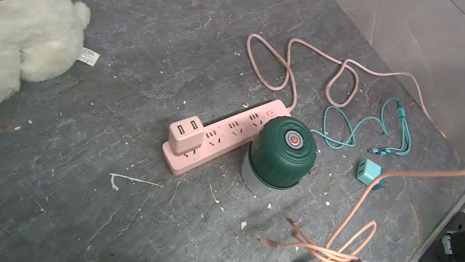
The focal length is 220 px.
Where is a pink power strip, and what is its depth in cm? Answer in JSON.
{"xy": [227, 134], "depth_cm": 35.7}
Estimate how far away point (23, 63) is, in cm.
29.8
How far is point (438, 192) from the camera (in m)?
0.504
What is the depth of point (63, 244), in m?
0.255
